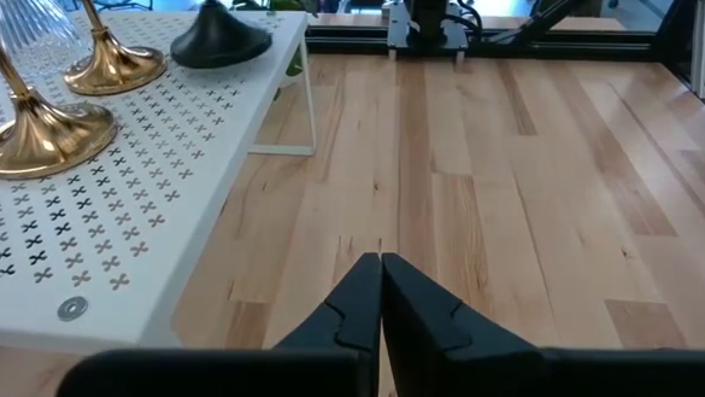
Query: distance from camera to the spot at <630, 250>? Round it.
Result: Approx. 35 cm.
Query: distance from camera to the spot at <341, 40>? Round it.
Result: Approx. 66 cm.
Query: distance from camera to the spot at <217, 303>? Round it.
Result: Approx. 32 cm.
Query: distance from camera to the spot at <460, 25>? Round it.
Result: Approx. 65 cm.
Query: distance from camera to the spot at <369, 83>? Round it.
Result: Approx. 59 cm.
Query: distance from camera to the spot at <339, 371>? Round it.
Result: Approx. 3 cm.
